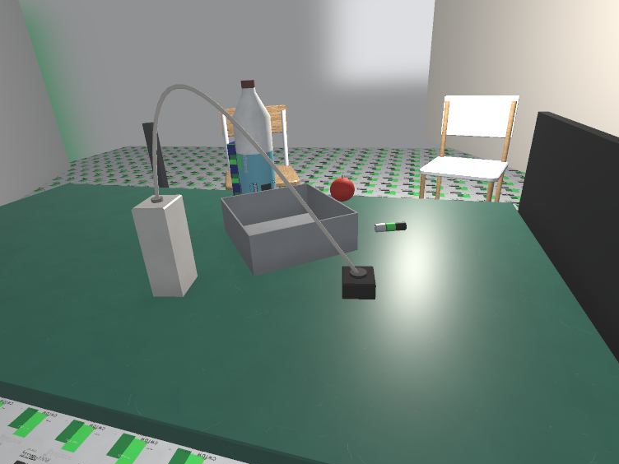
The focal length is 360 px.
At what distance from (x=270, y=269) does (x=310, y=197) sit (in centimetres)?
27.6

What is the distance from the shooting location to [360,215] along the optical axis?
875 mm

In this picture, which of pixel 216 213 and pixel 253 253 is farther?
pixel 216 213

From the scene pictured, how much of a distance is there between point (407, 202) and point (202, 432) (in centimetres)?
73.9

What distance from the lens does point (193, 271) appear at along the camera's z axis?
2.046ft

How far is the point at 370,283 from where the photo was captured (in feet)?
1.800

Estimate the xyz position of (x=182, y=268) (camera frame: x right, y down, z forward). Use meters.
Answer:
(-0.204, 0.059, 0.579)

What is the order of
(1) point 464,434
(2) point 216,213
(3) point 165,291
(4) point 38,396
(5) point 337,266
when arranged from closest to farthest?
(1) point 464,434, (4) point 38,396, (3) point 165,291, (5) point 337,266, (2) point 216,213

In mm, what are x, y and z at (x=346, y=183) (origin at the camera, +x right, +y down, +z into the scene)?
(94, -127, 942)

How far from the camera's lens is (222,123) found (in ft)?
7.509

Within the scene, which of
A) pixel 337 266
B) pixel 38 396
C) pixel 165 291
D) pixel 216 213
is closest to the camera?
pixel 38 396

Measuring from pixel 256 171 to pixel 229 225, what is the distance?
0.527ft

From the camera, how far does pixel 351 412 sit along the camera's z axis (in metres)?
0.377

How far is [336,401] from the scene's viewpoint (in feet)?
1.280

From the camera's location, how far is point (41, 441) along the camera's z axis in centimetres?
115.1

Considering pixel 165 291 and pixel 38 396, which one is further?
pixel 165 291

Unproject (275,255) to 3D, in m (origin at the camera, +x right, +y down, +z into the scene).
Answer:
(-0.060, 0.041, 0.638)

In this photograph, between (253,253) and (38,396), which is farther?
(253,253)

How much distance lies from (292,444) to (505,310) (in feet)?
1.164

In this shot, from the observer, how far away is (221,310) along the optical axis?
1.795ft

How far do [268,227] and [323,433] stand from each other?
52.4 cm

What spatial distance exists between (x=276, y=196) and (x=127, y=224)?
14.97 inches

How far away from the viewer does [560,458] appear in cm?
32.7
